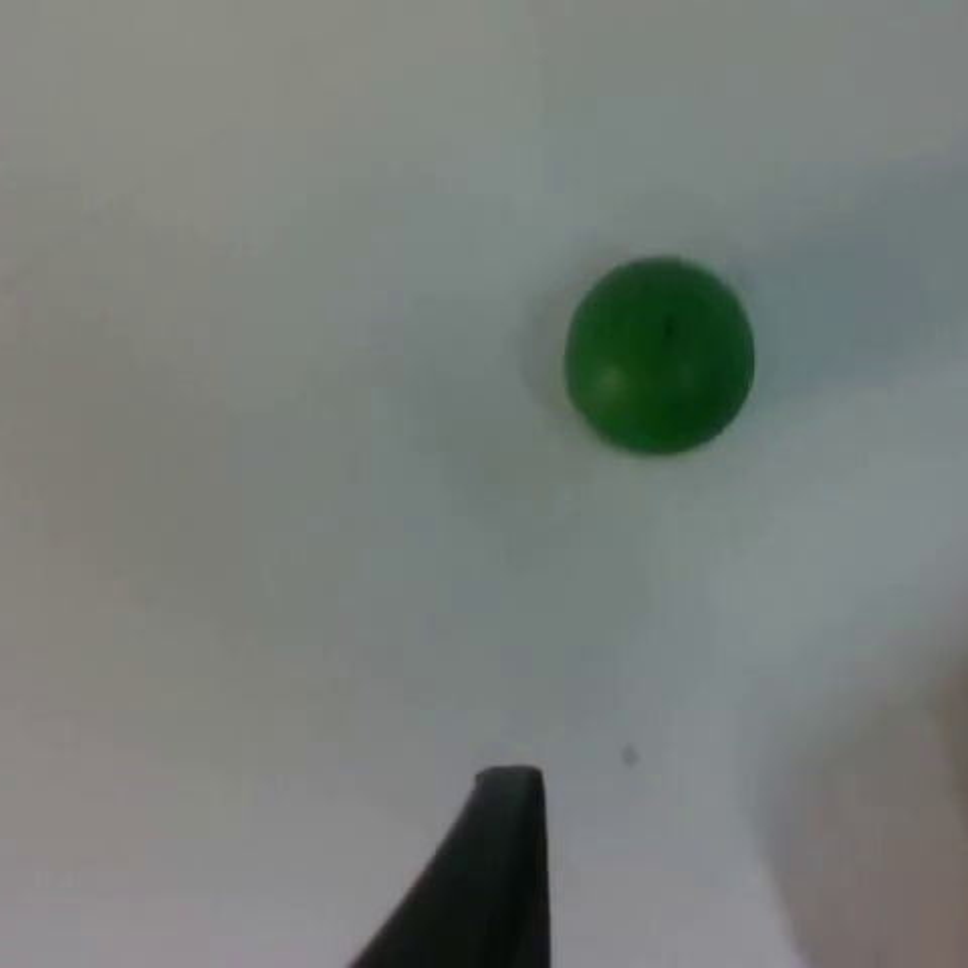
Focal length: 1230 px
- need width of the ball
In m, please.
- roughly 0.042m
